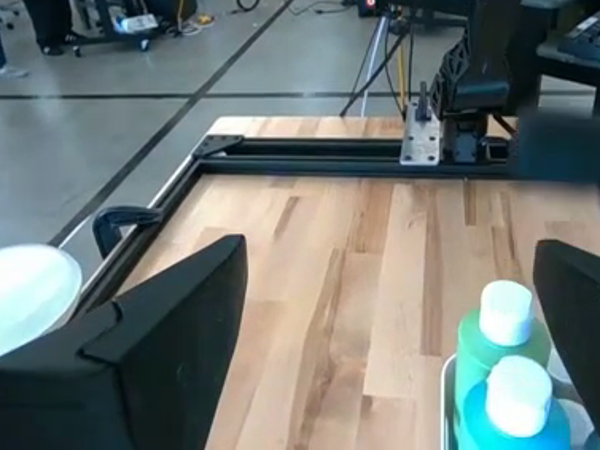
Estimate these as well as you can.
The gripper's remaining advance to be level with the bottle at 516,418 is seventy-six millimetres.
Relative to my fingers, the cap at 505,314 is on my right.
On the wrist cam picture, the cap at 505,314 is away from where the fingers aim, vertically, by one hundred three millimetres down.
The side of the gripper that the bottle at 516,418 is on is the right.
